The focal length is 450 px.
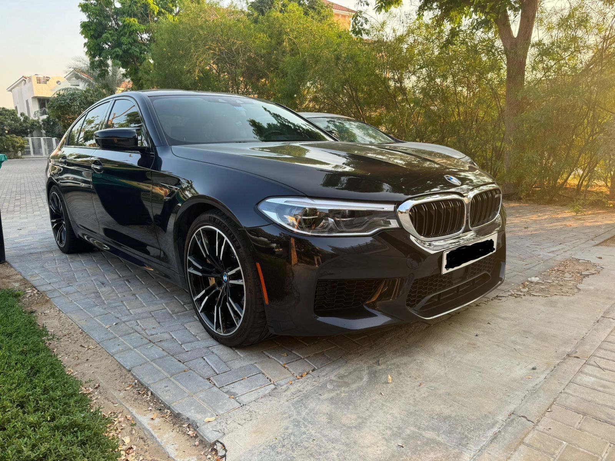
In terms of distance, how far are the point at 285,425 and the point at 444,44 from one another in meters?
8.00

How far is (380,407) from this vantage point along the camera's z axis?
7.08 ft

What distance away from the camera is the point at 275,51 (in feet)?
52.7

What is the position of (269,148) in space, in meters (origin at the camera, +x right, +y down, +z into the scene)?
(-0.26, -0.55, 3.03)

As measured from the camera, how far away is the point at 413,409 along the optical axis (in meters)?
2.14

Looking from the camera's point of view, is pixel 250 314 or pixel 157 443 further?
pixel 250 314

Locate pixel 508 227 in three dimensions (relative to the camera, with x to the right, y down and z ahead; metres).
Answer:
(2.84, -0.04, 6.34)

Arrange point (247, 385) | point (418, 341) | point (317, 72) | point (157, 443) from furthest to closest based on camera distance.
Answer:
point (317, 72) → point (418, 341) → point (247, 385) → point (157, 443)

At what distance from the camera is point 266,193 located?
7.73ft

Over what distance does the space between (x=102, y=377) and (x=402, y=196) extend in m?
1.90

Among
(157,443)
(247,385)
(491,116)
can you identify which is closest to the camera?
(157,443)

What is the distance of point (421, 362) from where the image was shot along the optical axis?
2562 millimetres

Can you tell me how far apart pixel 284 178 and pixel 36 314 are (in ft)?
7.69

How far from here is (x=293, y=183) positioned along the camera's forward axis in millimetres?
2320

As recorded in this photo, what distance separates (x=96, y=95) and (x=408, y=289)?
3765cm

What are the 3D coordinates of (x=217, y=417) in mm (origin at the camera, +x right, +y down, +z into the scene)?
(-416, 869, 2086)

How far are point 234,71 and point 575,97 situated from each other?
12984mm

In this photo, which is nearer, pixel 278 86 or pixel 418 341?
pixel 418 341

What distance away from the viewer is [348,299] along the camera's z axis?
7.61 ft

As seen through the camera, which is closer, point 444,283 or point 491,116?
point 444,283

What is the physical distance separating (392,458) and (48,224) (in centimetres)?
684

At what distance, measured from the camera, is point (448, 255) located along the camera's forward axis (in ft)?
8.04

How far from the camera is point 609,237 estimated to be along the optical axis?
18.9ft
